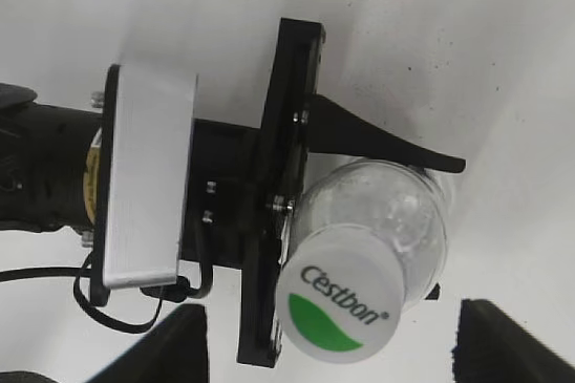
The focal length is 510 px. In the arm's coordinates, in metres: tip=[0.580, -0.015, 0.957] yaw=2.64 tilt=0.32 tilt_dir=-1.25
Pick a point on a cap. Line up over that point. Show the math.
Cap: pixel (338, 306)
Going straight down, the gripper lands at: (337, 332)
Error right in the picture ~ 0.000 m
Error up in the picture ~ 0.006 m
Picture right, in the arm's axes = (cos(yaw), sin(yaw)) = (cos(2.64), sin(2.64)) = (-0.877, 0.481)
Picture up, in the arm's axes = (-sin(yaw), cos(yaw)) = (-0.481, -0.877)
Move = error right * picture right + error up * picture up = 0.000 * (-0.877, 0.481) + 0.006 * (-0.481, -0.877) = (-0.003, -0.005) m
Target = tip + move = (0.580, -0.015) + (-0.003, -0.005) = (0.577, -0.020) m
Length of the move = sqrt((-0.003)**2 + (-0.005)**2) = 0.006 m
Lined up already (within 0.02 m)? 0.006 < 0.02, so yes
